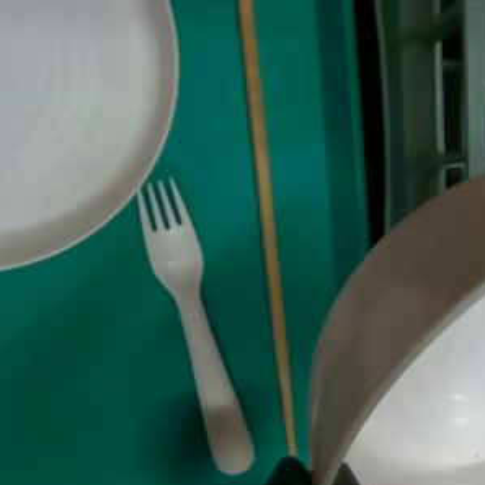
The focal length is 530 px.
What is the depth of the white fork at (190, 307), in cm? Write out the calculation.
Physical span ≈ 15.0 cm
Edges: (158, 200), (240, 472)
Span in the image = √((240 − 158)² + (472 − 200)²) = 284 px
Depth = focal length × physical span / span in the image = 530 × 15.0 / 284 = 28.0 cm
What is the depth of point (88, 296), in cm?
25.9
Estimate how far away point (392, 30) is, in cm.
23.9
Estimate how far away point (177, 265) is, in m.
0.261
